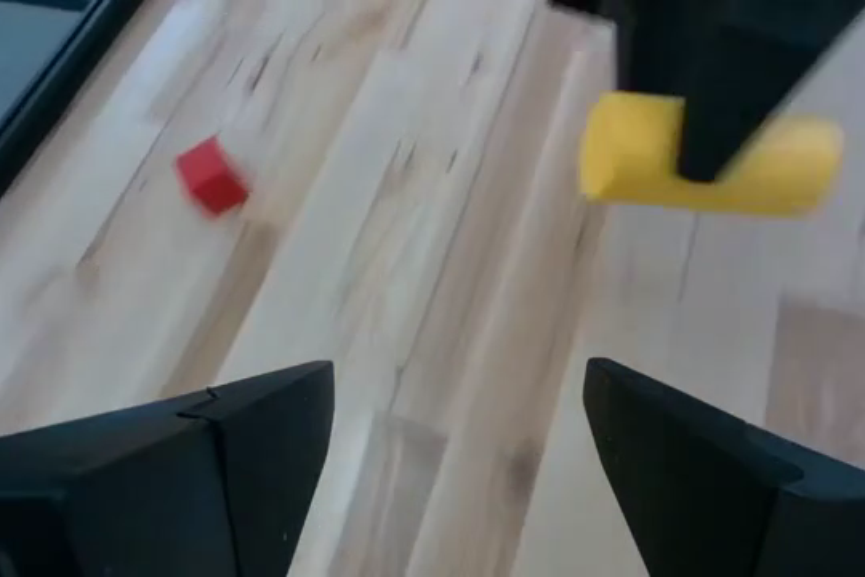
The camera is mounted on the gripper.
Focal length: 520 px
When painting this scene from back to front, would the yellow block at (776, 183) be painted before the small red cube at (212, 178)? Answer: no
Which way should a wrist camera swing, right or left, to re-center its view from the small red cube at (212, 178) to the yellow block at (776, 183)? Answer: right
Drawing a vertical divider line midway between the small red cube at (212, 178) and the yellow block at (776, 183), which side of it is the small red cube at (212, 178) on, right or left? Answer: left
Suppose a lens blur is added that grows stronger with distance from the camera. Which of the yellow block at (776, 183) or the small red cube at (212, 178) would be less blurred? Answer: the yellow block
